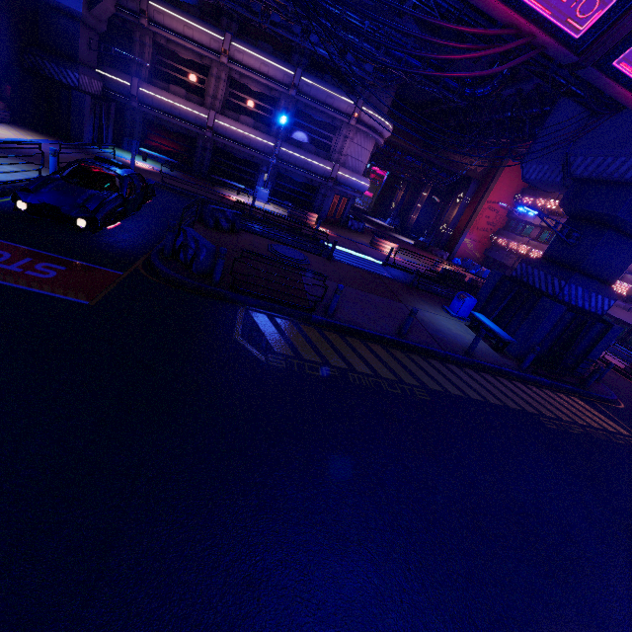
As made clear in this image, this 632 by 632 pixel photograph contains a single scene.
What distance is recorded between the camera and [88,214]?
837cm

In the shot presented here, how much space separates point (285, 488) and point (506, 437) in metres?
6.21

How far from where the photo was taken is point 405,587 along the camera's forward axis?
3.94 m

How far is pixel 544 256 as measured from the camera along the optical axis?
14375mm

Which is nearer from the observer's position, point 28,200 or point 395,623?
point 395,623

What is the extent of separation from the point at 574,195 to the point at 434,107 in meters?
20.9

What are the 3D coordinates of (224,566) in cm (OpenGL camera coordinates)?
(-100, -273, -345)

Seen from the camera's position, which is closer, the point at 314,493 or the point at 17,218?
the point at 314,493

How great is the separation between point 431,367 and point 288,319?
4711 mm

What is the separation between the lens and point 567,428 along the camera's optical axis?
9703 millimetres

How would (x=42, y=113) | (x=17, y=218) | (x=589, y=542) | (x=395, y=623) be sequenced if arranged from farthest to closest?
(x=42, y=113), (x=17, y=218), (x=589, y=542), (x=395, y=623)

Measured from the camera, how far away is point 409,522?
477 cm

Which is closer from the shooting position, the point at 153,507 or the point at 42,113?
the point at 153,507

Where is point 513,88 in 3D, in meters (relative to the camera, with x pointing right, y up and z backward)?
(12.17, 13.99, -19.42)

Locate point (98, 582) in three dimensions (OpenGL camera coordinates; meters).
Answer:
(-2.06, -2.51, -2.98)

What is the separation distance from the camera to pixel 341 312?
10711mm

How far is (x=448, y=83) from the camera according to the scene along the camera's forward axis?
1772 centimetres

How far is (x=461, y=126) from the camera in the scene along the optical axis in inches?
1069

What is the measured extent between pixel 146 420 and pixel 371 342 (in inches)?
270

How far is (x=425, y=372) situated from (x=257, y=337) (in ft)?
16.9

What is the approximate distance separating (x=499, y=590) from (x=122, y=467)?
5304mm

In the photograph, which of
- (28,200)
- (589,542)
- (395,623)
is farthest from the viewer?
(28,200)

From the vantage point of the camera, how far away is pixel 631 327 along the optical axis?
2312cm
